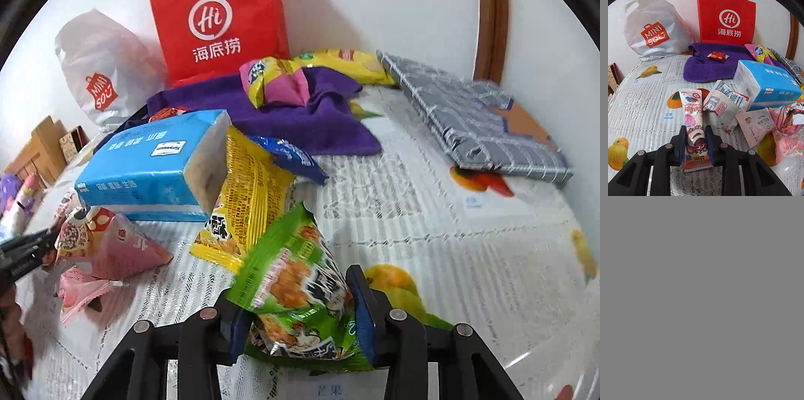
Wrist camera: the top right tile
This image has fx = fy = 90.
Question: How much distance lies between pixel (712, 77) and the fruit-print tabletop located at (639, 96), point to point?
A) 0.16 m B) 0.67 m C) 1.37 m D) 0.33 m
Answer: A

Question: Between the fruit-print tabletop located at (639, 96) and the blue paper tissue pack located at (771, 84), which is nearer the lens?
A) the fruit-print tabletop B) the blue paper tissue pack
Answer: B

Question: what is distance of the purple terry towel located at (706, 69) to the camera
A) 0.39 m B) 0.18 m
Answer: B

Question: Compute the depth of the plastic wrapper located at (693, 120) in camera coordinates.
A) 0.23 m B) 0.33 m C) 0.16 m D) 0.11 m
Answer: D

